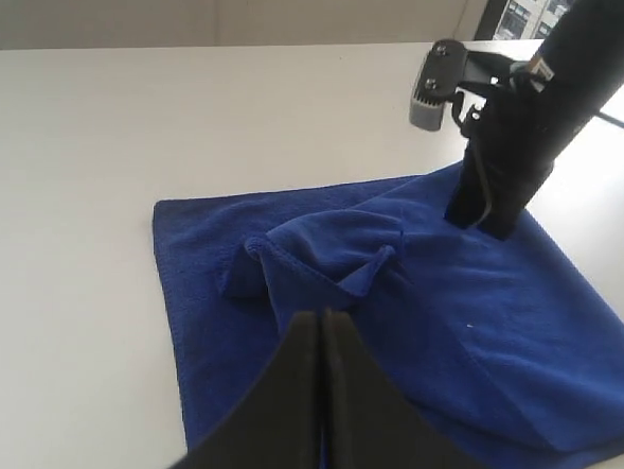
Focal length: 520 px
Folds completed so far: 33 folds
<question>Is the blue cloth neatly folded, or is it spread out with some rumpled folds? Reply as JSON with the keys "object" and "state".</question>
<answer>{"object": "blue cloth", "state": "spread out with some rumpled folds"}</answer>
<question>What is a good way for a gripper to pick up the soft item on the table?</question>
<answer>Pinch a raised fold and lift gently.</answer>
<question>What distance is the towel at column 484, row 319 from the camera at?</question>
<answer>Around 39.7 centimetres</answer>
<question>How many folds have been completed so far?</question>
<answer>So far, 33 folds have been completed.</answer>
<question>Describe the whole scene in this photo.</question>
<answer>A dark blue cloth lies on a pale, smooth surface, mostly spread out but bunched into folds near its middle. A black mechanical gripper or arm reaches in from the upper right, and dark, blurred gripper parts rise from the bottom edge.</answer>
